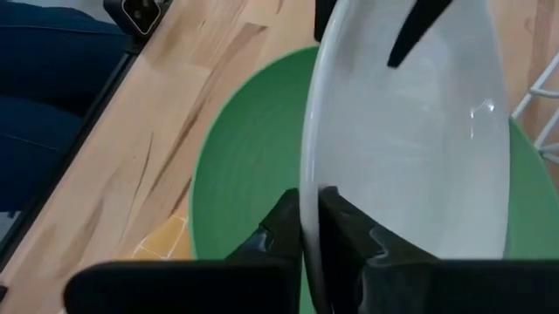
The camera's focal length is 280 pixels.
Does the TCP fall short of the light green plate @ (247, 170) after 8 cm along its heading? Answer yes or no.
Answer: Yes
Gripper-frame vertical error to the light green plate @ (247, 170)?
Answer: Down by 3.1 cm
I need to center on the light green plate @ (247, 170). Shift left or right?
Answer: Left
